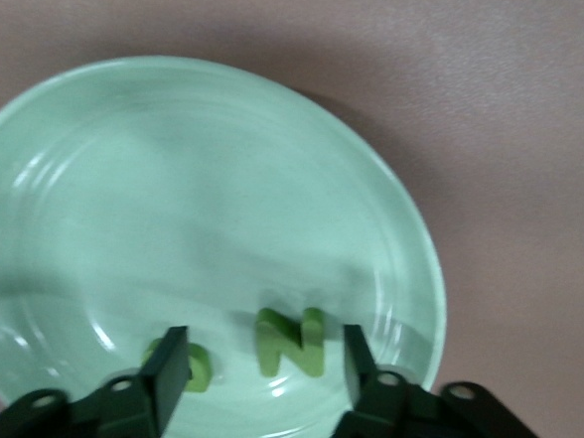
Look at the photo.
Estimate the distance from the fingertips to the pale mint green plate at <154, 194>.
3.0 inches
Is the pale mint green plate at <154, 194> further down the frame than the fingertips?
no
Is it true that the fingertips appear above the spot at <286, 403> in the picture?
yes
